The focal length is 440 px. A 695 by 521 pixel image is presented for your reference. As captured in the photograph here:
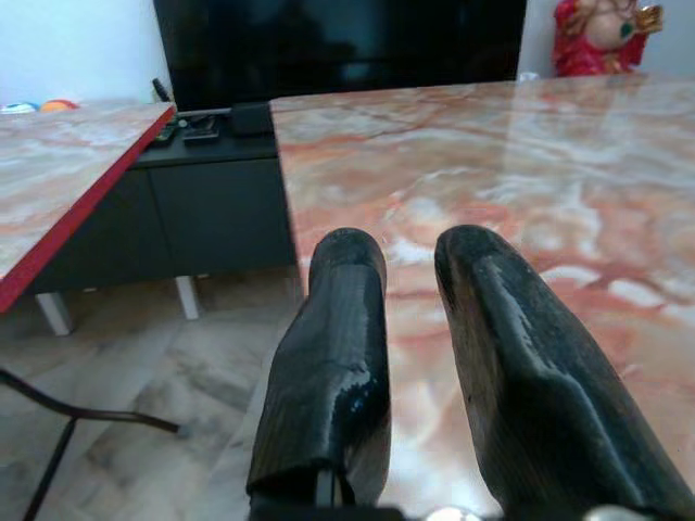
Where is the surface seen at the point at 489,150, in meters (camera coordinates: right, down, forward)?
(0.172, -0.125, 0.512)

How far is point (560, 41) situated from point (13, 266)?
155.9 cm

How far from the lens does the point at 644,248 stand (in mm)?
305

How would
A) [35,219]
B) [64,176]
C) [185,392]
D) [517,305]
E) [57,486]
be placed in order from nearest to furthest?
[517,305] < [35,219] < [64,176] < [57,486] < [185,392]

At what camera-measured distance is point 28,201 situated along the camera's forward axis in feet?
1.300

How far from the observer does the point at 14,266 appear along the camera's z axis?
295 mm

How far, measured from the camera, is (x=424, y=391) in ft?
0.652

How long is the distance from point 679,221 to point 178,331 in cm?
130.4

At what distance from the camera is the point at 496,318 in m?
0.067

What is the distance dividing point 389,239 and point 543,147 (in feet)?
1.004

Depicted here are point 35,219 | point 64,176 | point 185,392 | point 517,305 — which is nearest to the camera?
point 517,305

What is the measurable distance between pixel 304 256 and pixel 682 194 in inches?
13.66

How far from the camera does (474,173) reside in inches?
17.51

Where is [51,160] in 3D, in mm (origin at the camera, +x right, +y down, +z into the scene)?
(-348, -113, 511)

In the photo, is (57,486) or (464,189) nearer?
(464,189)

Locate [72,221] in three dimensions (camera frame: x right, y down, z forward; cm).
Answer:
(-23.9, -2.9, 37.8)

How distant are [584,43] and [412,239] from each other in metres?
1.398

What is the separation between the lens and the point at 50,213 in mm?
371

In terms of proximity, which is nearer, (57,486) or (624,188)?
(624,188)

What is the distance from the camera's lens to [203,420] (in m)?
1.061

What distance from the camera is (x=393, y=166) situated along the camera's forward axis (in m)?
0.470

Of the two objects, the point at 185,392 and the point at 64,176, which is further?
the point at 185,392

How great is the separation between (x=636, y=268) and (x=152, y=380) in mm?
1193
